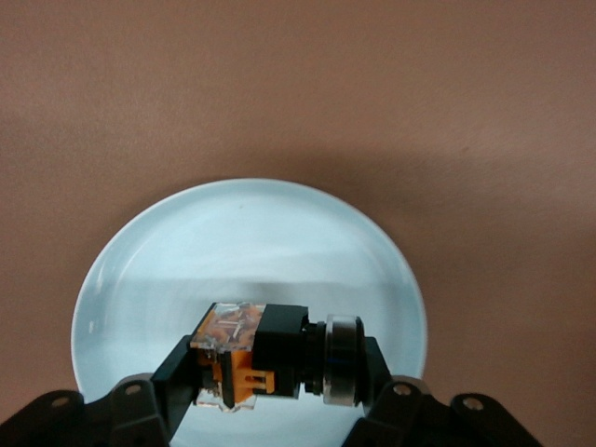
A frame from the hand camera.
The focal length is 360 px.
Prompt: Is the orange switch at (x=264, y=352) nearer the camera than the light blue plate at (x=242, y=237) is?
Response: Yes.

Prompt: Kindly provide the distance between pixel (x=433, y=67) and the orange switch at (x=264, y=352). I need it in millimetres.
Response: 164

Prompt: Camera-to-pixel (x=221, y=318) range? I need it in millimetres.
Response: 154

Prompt: I want to know how far pixel (x=484, y=16) is from the camera. I need it in millimetres.
Response: 186

